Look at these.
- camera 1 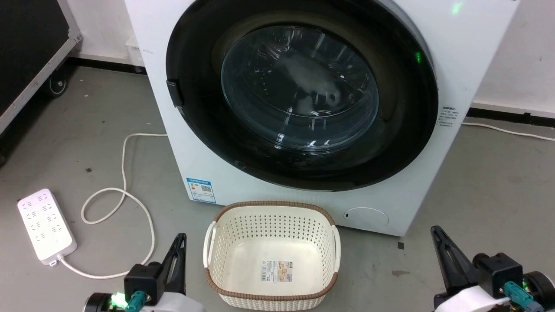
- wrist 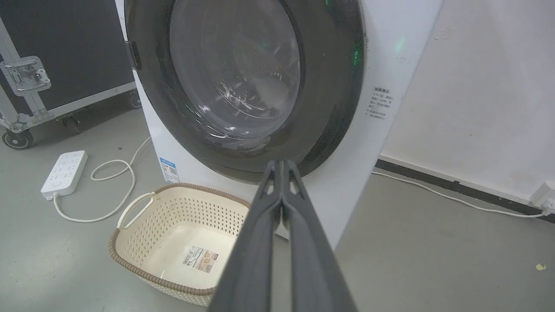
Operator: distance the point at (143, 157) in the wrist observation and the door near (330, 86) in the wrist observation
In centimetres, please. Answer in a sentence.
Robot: That's roughly 91.6 cm.
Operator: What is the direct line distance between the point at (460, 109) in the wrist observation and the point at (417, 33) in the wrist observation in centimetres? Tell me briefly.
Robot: Best guess: 64.9 cm.
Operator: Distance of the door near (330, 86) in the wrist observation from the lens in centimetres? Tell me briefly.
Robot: Roughly 31.8 cm.
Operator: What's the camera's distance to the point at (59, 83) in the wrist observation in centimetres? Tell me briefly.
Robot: 85.2 cm.
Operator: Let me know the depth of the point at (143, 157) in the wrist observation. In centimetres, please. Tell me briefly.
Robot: Roughly 93.6 cm.
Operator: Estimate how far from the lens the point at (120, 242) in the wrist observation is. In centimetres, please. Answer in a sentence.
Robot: The camera is 48.9 cm from the point at (120, 242) in the wrist observation.
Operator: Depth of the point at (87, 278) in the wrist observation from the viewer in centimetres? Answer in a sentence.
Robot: The depth is 54.0 cm.
